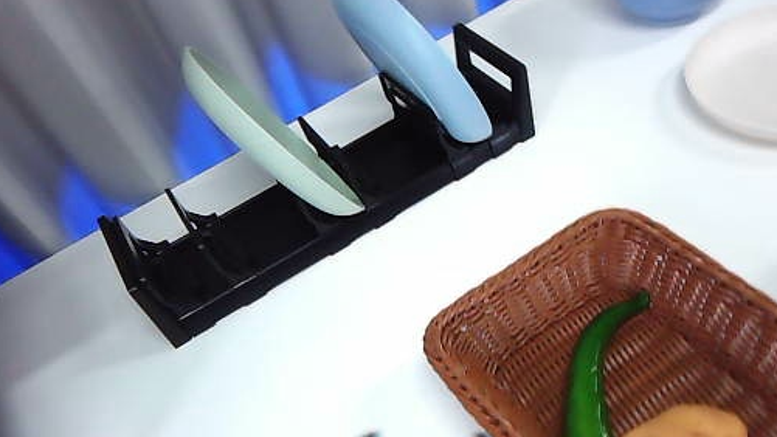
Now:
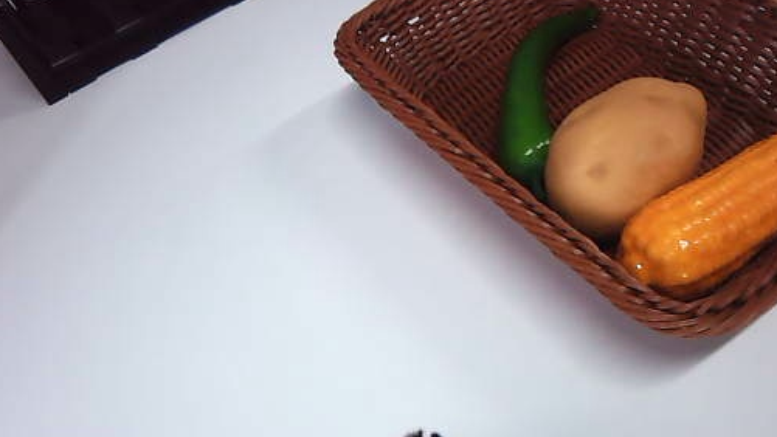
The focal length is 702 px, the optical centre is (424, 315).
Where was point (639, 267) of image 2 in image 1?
out of view
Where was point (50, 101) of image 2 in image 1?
[176, 345]
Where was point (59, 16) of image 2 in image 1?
[185, 265]
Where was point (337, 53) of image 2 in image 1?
[426, 351]
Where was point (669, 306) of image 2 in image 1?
out of view
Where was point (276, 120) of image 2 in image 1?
[369, 378]
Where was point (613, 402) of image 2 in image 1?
out of view
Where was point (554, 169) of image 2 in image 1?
out of view
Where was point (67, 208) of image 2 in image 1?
out of view
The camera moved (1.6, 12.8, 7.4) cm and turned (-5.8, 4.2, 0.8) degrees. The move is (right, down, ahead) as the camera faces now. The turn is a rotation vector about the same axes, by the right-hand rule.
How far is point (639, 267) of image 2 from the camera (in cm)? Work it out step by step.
In image 1: out of view, so can't triangulate
Estimated depth ≈ 31.6 cm
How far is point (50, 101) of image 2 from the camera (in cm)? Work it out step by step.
In image 1: (176, 345)
Lens distortion: small
Corrected for the turn = (176, 345) rotated by (5.8, -4.2, -0.8) degrees = (116, 278)
Disparity in y = 278 - 101 = 177 px
Pixels from centre = 278 - 315 = -37 px
Depth = (focal length · move down - pixels from centre · move ahead) / disparity = (702 · 12.8 - (-37) · 7.4) / 177 = (8985.6 - (-273.8)) / 177 = 9259.4 / 177 = 52.3 cm
